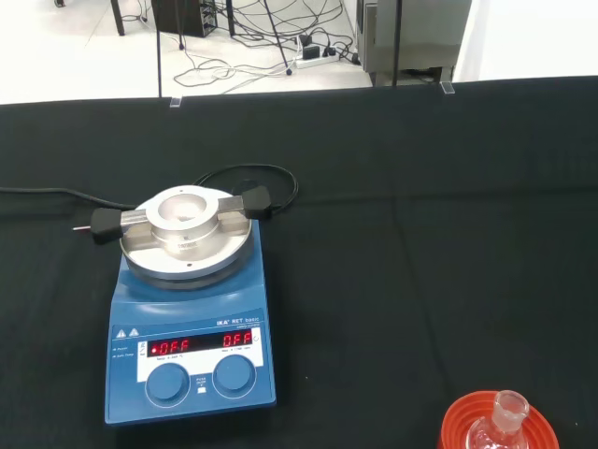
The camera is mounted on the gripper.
The z-distance from the camera to the round hollow at 187,216 is 24.7 inches.
Comparing point 583,242 with point 107,394, the nearer to the camera is point 107,394.
The round hollow at 187,216 and point 525,305 are 15.5 inches apart.
